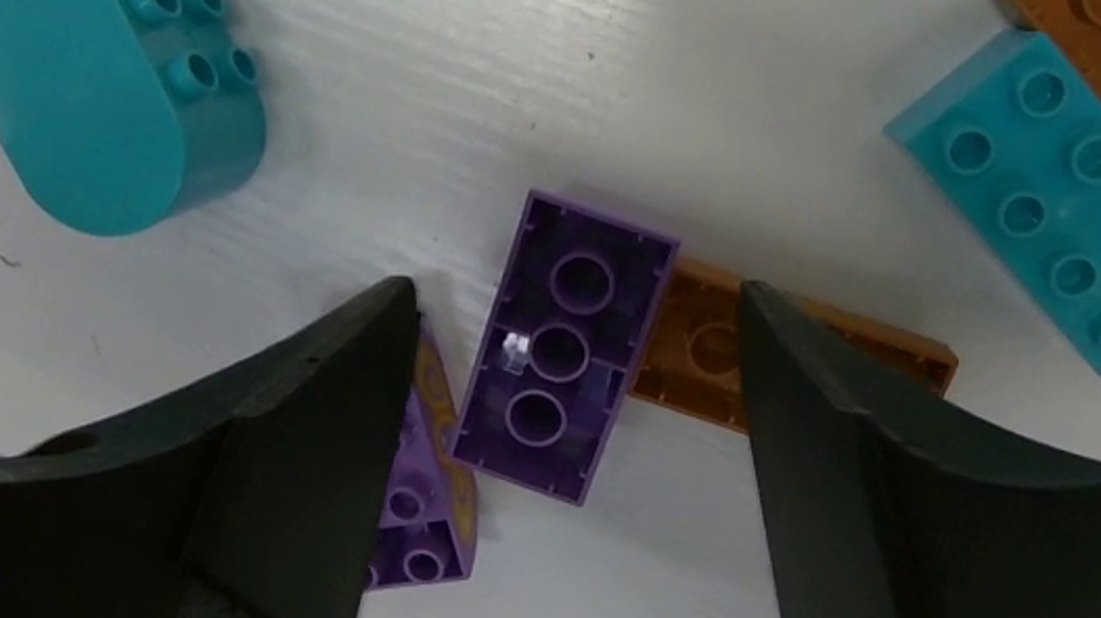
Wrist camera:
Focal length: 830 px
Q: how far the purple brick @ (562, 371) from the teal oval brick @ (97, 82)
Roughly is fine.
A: ~4 in
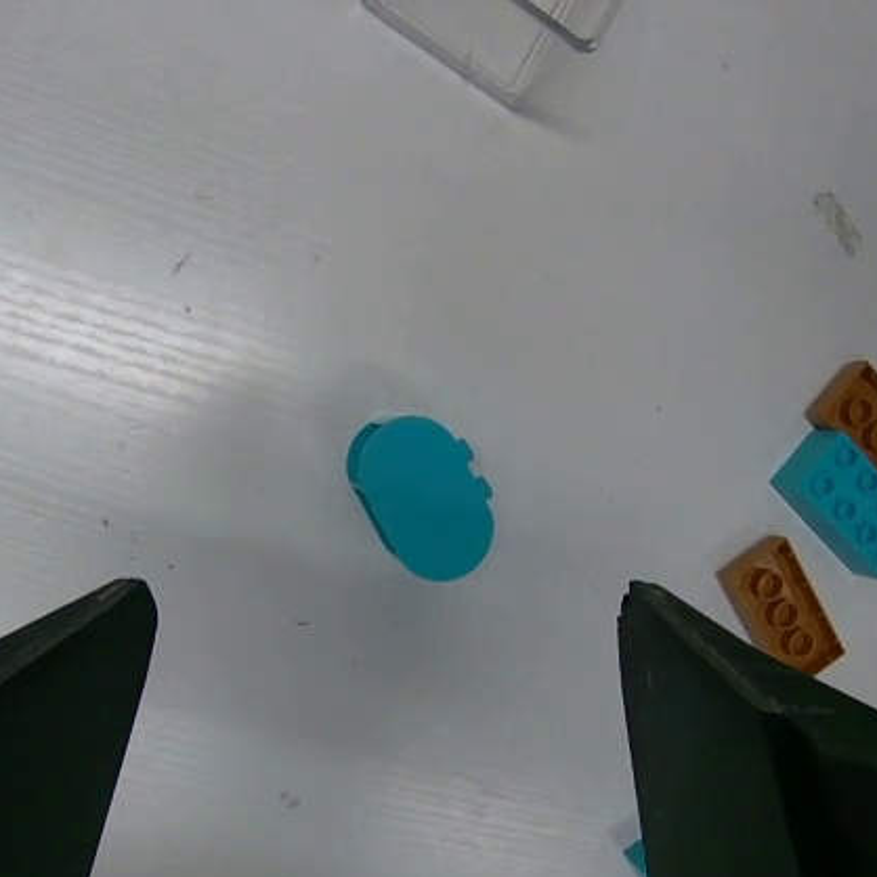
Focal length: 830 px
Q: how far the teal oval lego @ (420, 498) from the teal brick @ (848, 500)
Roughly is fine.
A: ~7 in
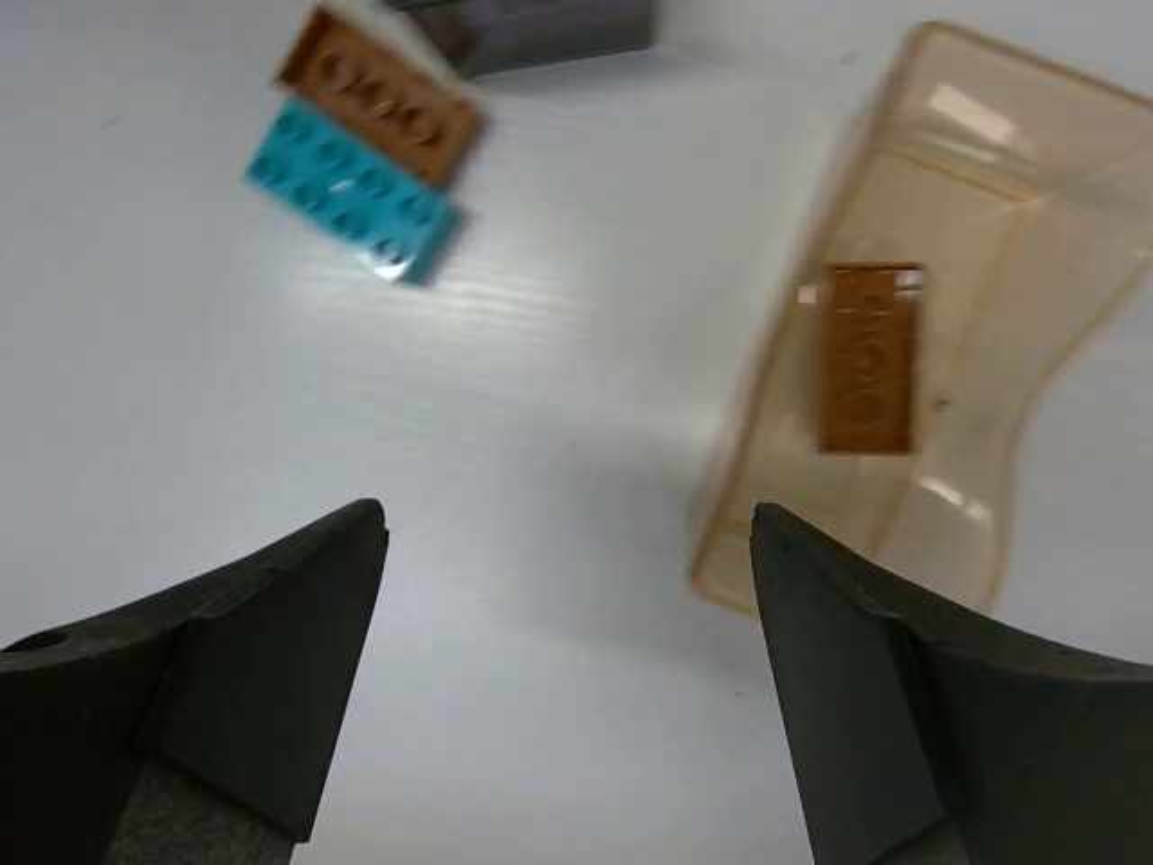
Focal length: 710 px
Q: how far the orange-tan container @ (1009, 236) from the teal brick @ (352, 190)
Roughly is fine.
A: ~9 in
